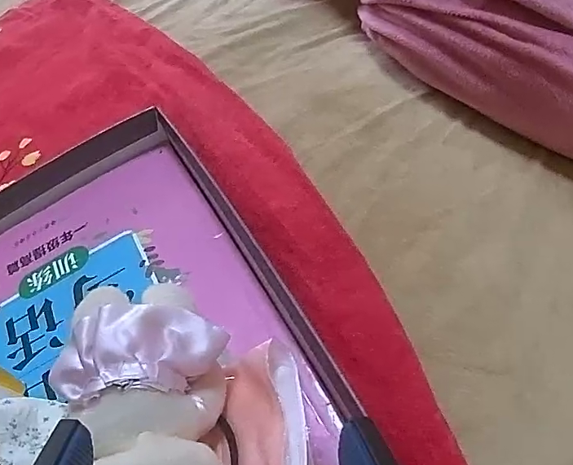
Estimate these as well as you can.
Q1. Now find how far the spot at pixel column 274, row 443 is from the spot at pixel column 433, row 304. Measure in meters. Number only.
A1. 0.121

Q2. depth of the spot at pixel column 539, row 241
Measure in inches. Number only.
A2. 10.1

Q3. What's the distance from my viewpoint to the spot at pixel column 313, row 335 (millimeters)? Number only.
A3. 203

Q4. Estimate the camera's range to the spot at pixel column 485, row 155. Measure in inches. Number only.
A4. 11.7

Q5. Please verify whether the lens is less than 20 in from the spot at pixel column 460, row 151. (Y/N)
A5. Y

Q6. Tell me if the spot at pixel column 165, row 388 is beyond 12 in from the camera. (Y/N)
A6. N

